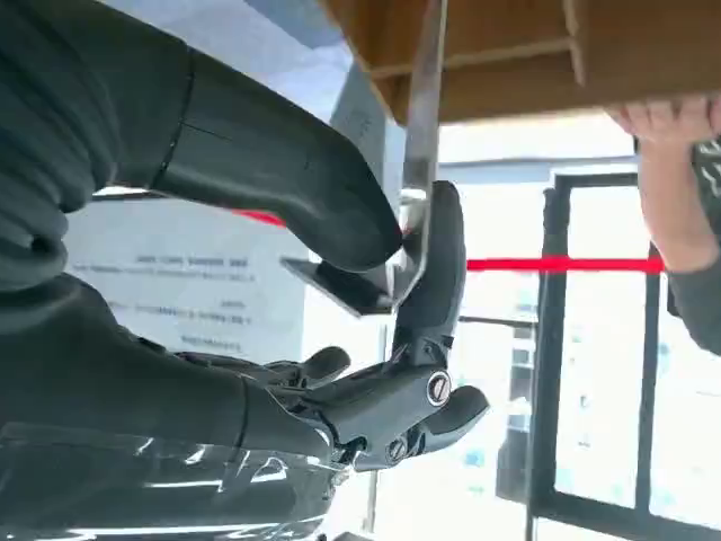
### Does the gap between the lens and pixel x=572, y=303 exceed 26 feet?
Nope.

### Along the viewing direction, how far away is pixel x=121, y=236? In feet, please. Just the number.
13.1

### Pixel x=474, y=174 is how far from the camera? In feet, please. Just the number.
11.2

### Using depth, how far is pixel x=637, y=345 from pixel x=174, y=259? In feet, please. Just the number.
10.8

